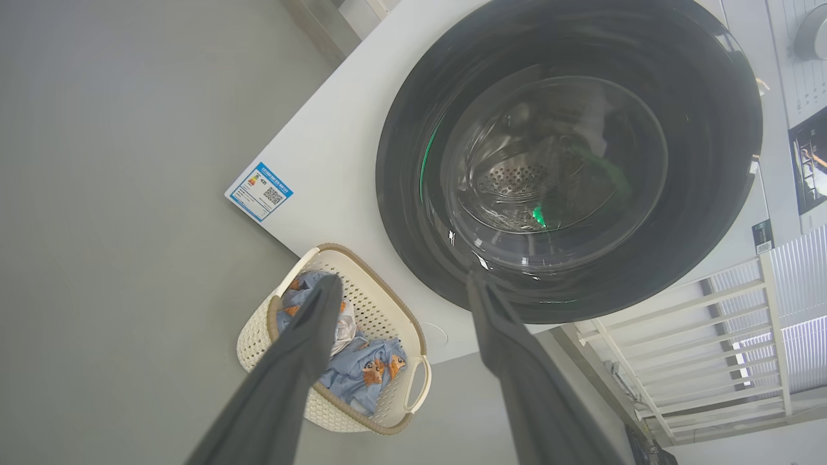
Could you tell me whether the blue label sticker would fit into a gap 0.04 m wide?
No.

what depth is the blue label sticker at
It's 0.498 m away.

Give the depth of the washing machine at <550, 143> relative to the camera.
Maybe 0.435 m.

